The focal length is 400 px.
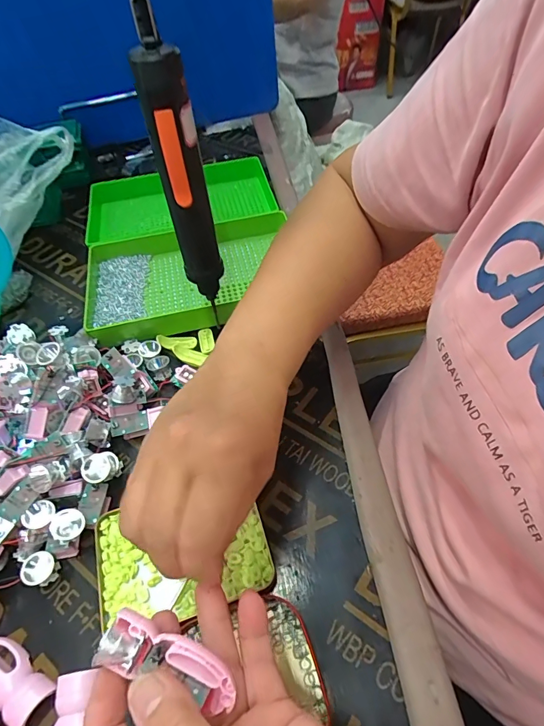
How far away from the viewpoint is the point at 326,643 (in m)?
0.274

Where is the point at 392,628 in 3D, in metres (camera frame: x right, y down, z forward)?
(0.084, 0.185, 0.271)

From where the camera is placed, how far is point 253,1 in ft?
1.988

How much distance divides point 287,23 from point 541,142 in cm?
108.3

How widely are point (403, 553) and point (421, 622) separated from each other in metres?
0.045

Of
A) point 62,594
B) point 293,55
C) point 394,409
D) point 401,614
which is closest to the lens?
point 401,614

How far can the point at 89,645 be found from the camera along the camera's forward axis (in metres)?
0.282

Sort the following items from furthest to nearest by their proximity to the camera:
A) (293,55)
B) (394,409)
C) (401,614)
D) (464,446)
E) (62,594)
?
1. (293,55)
2. (394,409)
3. (62,594)
4. (401,614)
5. (464,446)

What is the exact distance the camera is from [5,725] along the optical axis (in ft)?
0.826

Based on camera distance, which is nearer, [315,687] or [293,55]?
[315,687]

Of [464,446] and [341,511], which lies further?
[341,511]

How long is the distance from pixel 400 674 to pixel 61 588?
0.833 feet

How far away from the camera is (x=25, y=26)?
1.385ft

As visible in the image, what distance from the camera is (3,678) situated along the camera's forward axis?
26.6 cm

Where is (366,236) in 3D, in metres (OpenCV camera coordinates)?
(0.081, -0.108, 0.351)

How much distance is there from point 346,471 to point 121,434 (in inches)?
8.09

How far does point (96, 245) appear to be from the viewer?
50.4cm

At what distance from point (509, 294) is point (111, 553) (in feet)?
1.079

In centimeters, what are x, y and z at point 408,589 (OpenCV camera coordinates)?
(9.8, 16.3, 28.2)

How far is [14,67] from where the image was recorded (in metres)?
0.546

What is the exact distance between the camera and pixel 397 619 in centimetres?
27.3

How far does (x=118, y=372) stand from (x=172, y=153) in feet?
0.665

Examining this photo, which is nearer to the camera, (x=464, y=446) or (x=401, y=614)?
(x=464, y=446)
